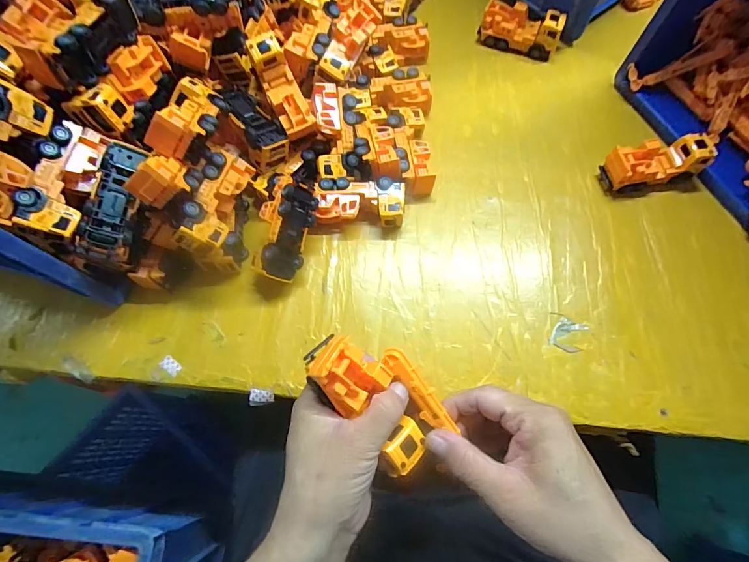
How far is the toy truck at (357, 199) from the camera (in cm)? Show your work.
Endpoints: (315, 197), (405, 198)
True size ≈ 9.8 cm
Size in pixels = √((405 − 315)² + (198 − 197)²) = 90 px
Focal length ≈ 380 px
Depth = focal length × true size / size in pixels = 380 × 9.8 / 90 = 41.4 cm
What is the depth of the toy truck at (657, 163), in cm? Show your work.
Endpoints: (598, 174), (716, 148)
True size ≈ 13.5 cm
Size in pixels = √((716 − 598)² + (174 − 148)²) = 121 px
Depth = focal length × true size / size in pixels = 380 × 13.5 / 121 = 42.4 cm
